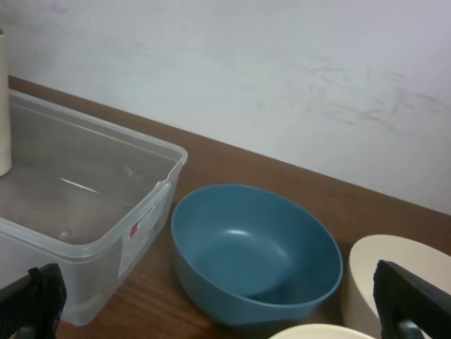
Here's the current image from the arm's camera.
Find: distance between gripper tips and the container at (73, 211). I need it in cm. approx 31.4 centimetres
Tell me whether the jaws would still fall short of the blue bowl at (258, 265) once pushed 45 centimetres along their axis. no
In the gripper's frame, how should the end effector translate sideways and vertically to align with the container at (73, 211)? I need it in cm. 16.6 centimetres left; 12.6 centimetres down
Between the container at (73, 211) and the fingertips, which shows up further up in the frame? the container at (73, 211)
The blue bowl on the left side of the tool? no
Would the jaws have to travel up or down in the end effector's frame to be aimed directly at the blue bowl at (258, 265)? down
